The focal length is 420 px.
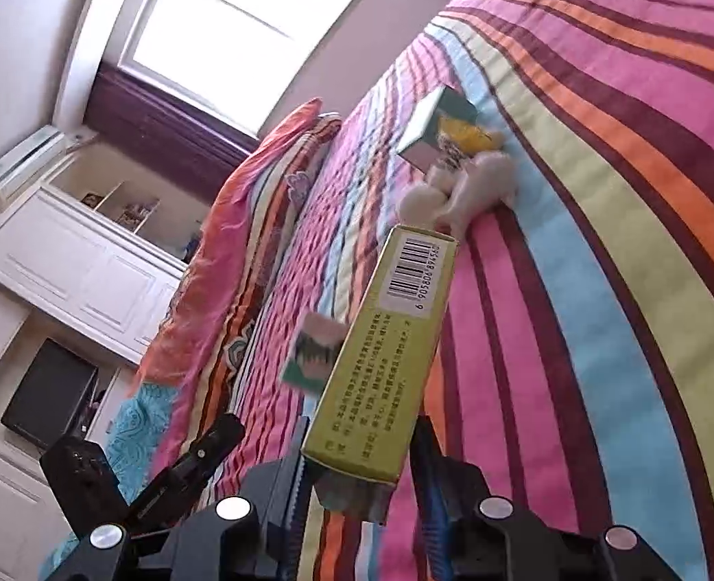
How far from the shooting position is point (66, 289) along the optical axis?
6.409 feet

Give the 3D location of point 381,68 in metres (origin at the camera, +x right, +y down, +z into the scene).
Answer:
(0.147, -1.389, 2.388)

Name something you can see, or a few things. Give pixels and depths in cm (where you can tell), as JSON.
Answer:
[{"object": "yellow-green box", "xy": [391, 347], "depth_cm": 11.5}, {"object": "tissue", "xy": [466, 189], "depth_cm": 27.4}, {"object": "green-edged box", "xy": [430, 122]}, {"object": "small green-white packet", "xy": [319, 358], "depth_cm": 14.9}]

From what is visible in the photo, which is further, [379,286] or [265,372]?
[265,372]

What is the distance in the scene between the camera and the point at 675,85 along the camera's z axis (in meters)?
0.165

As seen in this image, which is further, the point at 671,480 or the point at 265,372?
the point at 265,372

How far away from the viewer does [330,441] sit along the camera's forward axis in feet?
0.321

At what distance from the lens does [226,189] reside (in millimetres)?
1027

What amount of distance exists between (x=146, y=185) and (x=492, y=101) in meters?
3.133

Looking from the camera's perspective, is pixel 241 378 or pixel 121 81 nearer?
pixel 241 378

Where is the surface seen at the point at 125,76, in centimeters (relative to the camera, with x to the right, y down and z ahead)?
(-165.8, -157.6, 244.9)

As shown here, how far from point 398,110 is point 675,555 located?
79.3cm

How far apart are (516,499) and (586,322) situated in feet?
0.264

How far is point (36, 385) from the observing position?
1.710 m

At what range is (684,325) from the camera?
0.396 feet

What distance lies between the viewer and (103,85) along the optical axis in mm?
2434

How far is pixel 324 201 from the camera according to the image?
0.864 meters

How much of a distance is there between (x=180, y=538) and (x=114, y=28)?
10.990ft
